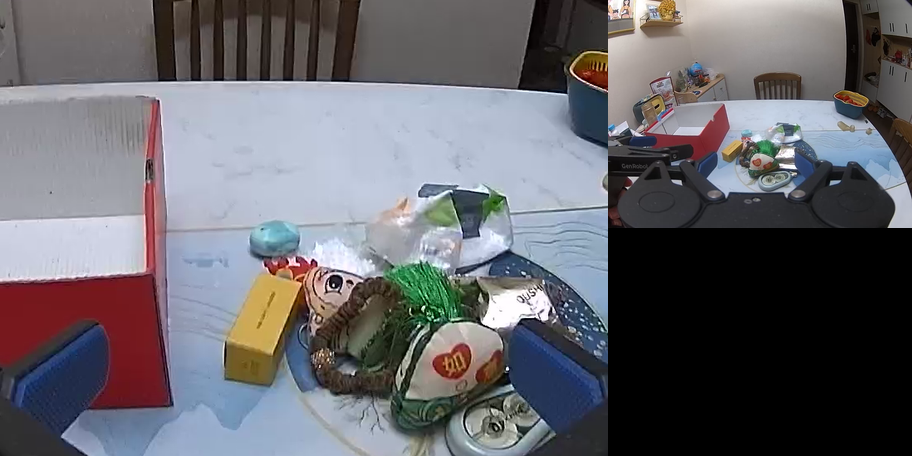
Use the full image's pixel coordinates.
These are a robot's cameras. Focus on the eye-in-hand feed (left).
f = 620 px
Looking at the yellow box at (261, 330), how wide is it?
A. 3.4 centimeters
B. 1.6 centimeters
A. 3.4 centimeters

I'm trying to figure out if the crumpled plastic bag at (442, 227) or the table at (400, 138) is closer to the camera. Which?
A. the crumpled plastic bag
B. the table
A. the crumpled plastic bag

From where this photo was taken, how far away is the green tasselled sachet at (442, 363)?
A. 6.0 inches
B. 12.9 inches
B. 12.9 inches

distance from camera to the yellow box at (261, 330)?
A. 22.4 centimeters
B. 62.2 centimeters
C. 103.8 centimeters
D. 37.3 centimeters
D. 37.3 centimeters

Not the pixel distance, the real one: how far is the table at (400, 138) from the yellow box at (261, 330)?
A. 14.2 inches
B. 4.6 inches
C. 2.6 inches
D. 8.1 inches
A. 14.2 inches

